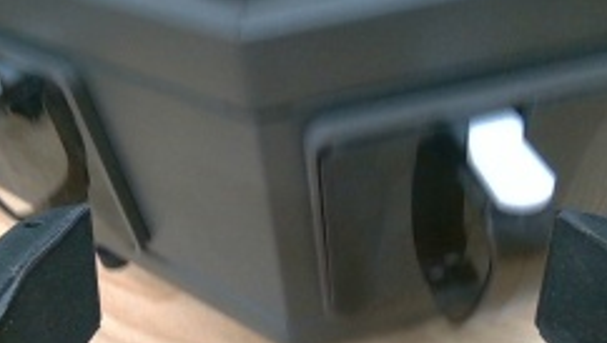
Input: Give me the range from the camera to point (259, 121). Answer in a sentence.
Output: From the lens, point (259, 121) is about 110 millimetres away.
Input: Say the depth of point (332, 43). Answer in a sentence.
Output: Measured from the camera, point (332, 43) is 102 millimetres away.
Input: Please identify which of point (189, 314) and point (277, 116) is nearest the camera. Answer in a sentence.
Output: The nearer to the camera, of point (189, 314) and point (277, 116), is point (277, 116).
